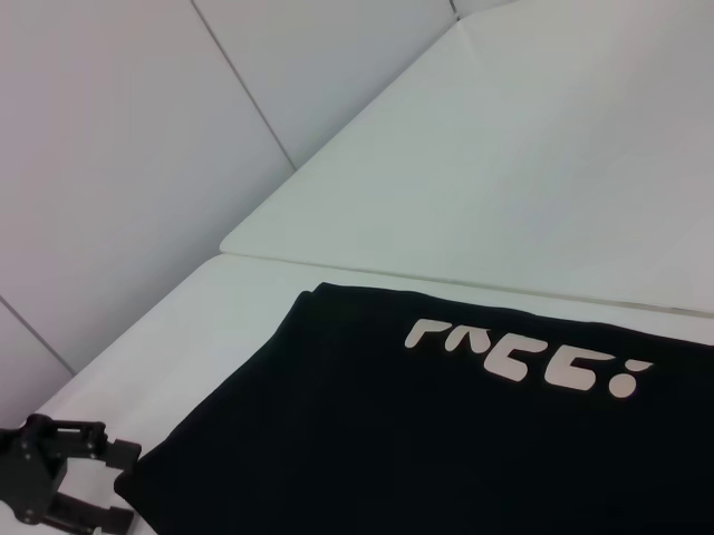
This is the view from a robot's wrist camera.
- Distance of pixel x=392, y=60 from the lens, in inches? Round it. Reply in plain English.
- Around 39 inches.
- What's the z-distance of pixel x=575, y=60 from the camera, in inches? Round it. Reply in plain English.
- Estimated at 29 inches.
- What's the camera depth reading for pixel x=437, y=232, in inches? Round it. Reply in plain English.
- The depth is 23 inches.
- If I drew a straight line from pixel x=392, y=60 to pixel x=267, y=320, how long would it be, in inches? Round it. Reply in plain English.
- About 21 inches.
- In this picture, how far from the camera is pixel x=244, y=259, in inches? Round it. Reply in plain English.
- It's about 30 inches away.
